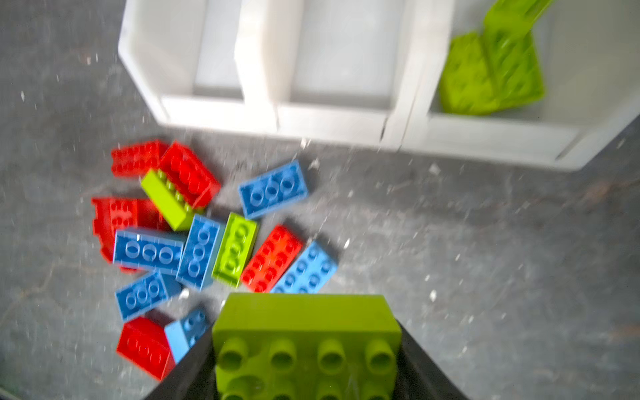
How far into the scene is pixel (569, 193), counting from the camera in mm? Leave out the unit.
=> 181
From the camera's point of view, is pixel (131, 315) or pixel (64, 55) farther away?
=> pixel (64, 55)
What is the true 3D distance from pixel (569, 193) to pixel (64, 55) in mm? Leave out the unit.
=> 599
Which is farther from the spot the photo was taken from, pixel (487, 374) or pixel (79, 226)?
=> pixel (79, 226)
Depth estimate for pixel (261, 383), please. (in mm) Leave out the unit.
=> 70
